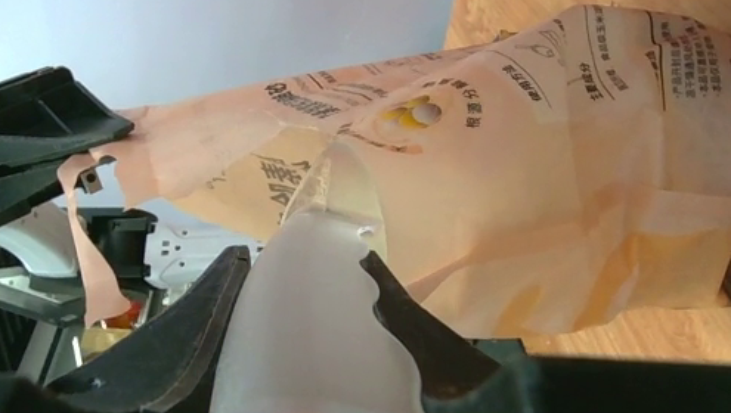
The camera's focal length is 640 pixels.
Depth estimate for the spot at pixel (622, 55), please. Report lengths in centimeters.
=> I'd say 24.0 centimeters.
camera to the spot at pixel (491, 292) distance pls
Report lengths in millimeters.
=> It's 220 millimeters away.
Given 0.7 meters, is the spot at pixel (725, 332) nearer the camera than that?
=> yes
